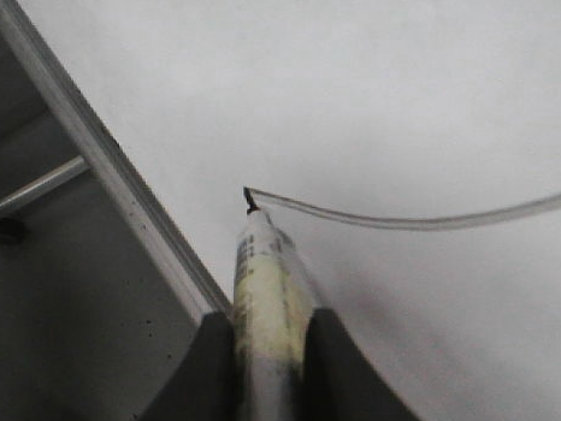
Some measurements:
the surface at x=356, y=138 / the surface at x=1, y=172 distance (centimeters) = 113.5
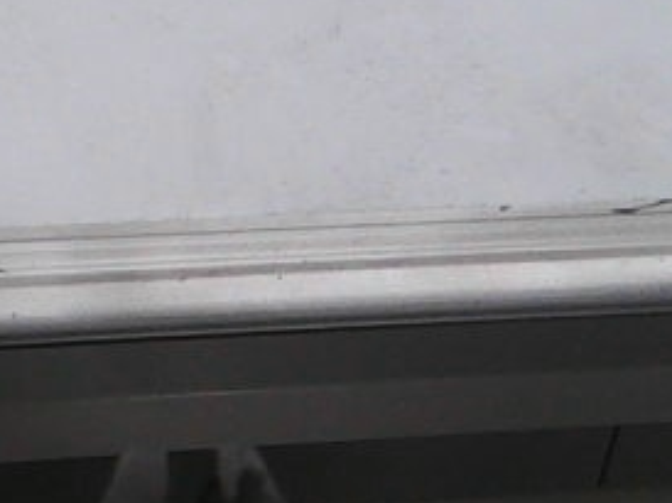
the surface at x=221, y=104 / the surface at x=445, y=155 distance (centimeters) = 4.4
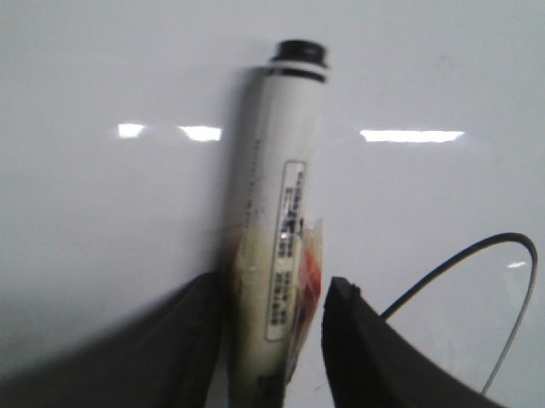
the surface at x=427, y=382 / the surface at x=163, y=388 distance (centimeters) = 4.5
